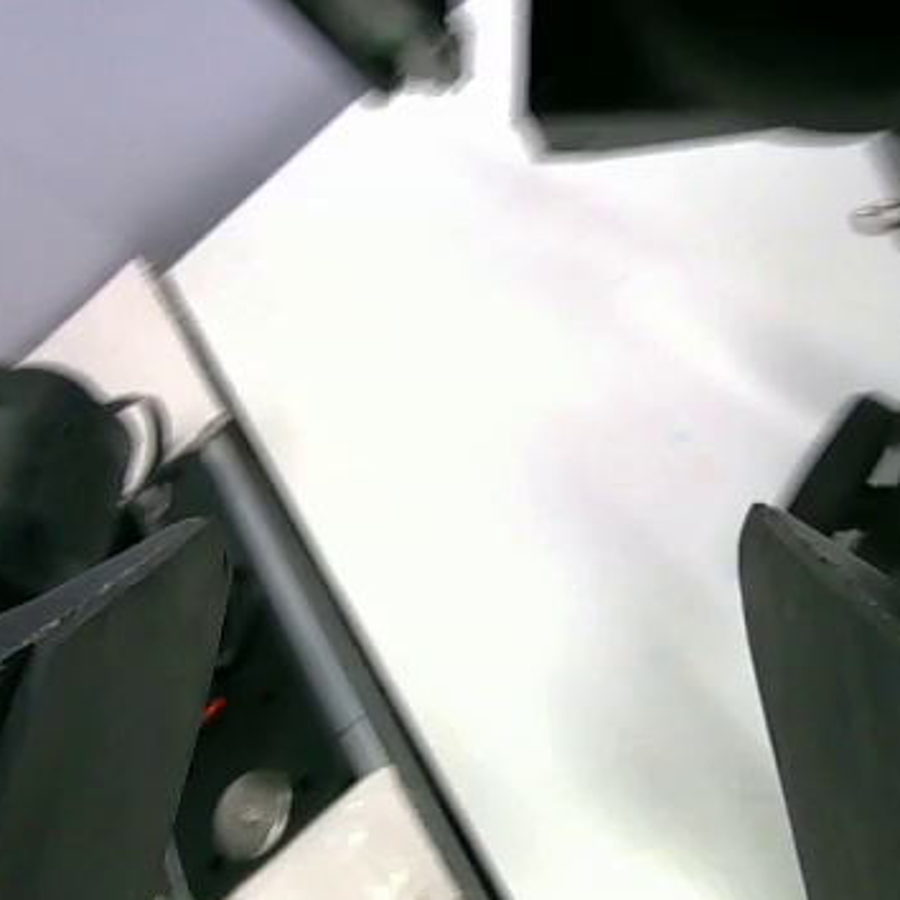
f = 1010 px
What is the depth value of the black wheel seen at column 825, row 502, in centimeters? No need to be exact.

27

left or right of the gripper, the black wheel seen at column 825, row 502?

right

